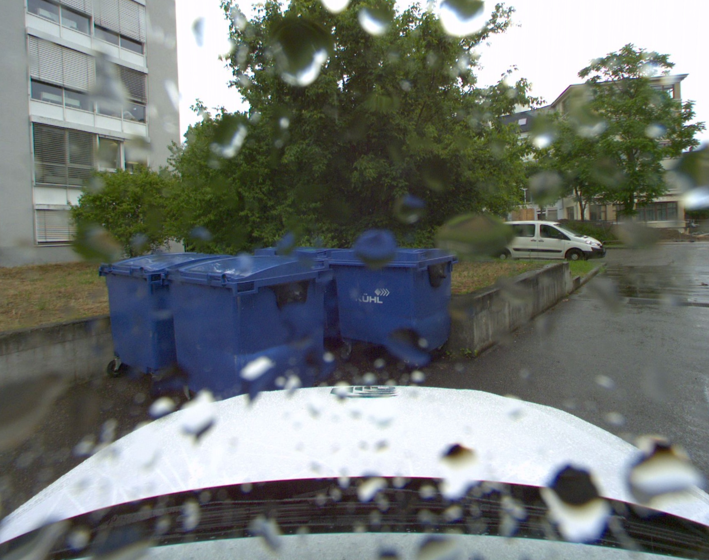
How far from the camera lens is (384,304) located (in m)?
4.40

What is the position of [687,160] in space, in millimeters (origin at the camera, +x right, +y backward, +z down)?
(44066, -50736, -15552)

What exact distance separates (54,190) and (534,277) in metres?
16.5

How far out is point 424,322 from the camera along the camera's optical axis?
4319 millimetres

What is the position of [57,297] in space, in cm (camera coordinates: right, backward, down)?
(-465, -631, 26)

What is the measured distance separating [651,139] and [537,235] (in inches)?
659

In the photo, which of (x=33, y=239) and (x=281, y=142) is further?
(x=33, y=239)

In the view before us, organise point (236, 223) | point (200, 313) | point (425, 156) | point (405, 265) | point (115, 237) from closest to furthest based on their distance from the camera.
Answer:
point (200, 313) → point (405, 265) → point (425, 156) → point (236, 223) → point (115, 237)

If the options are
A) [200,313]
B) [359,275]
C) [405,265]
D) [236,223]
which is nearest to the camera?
[200,313]

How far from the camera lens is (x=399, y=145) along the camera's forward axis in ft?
24.7

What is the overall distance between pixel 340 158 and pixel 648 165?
1103 inches

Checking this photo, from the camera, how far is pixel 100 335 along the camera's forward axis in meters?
4.47

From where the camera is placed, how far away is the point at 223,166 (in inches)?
328

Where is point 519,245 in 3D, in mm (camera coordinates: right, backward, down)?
(7438, -17741, -1554)

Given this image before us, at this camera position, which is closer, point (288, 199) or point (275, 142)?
point (275, 142)

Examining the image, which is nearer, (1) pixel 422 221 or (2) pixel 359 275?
(2) pixel 359 275

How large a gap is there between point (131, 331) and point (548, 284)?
7.05 meters

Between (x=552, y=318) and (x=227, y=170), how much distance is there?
7.01 metres

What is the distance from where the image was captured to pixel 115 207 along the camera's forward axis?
38.7 feet

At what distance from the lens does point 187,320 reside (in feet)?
11.3

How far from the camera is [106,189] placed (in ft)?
39.2

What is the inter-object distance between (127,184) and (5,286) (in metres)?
5.05

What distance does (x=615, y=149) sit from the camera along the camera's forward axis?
26.9 m
